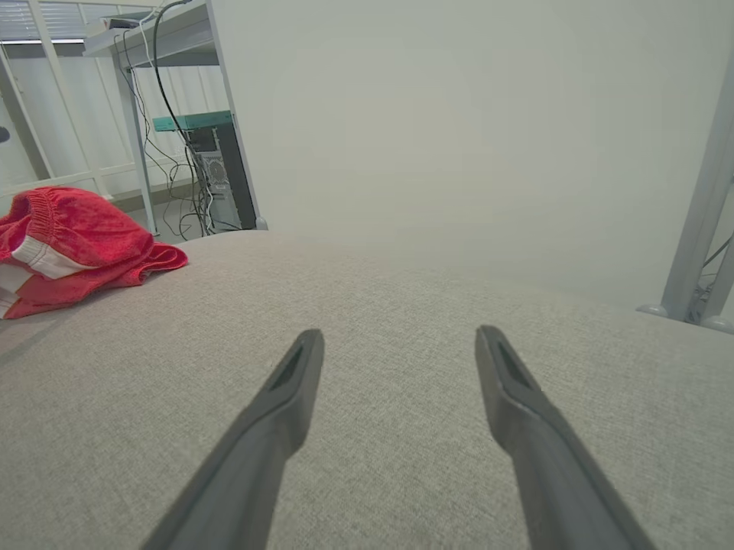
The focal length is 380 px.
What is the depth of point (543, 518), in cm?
6.4
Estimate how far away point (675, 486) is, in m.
0.139
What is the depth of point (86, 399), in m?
0.213
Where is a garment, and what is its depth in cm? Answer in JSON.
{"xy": [50, 244], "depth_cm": 30.0}
